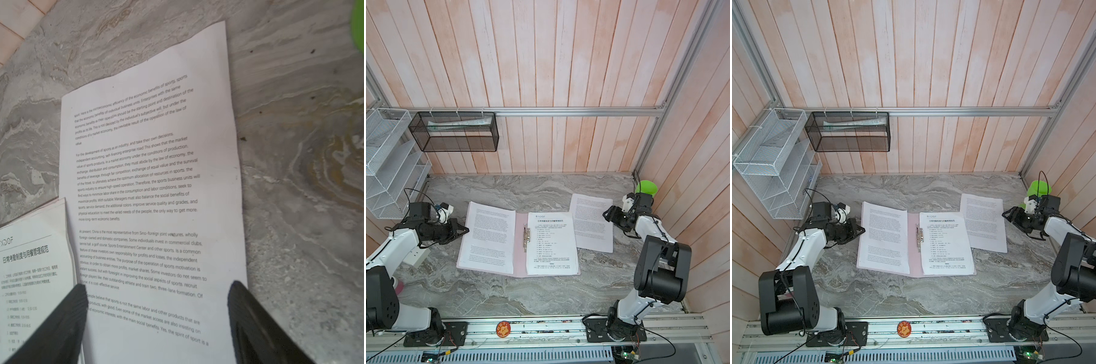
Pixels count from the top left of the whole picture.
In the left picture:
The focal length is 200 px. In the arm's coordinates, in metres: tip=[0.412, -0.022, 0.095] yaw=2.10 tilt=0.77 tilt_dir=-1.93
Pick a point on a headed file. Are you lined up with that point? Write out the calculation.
Headed file: at (27, 267)
Going straight down, the gripper lands at: (204, 254)
Offset right in the picture ~ -0.247 m
Offset up in the picture ~ -0.044 m
Picture right, in the arm's axes = (cos(yaw), sin(yaw)) = (cos(2.10), sin(2.10)) = (-0.505, 0.863)
Picture up, in the arm's axes = (-sin(yaw), cos(yaw)) = (-0.863, -0.505)
Move = offset right * picture right + offset up * picture up = -0.247 * (-0.505, 0.863) + (-0.044) * (-0.863, -0.505) = (0.163, -0.191) m
Goal = tip + move = (0.412, -0.022) + (0.163, -0.191) = (0.575, -0.213) m
Length of the move = sqrt(0.163**2 + (-0.191)**2) = 0.251 m
Lined up (within 0.02 m)? 0.251 >= 0.02, so no
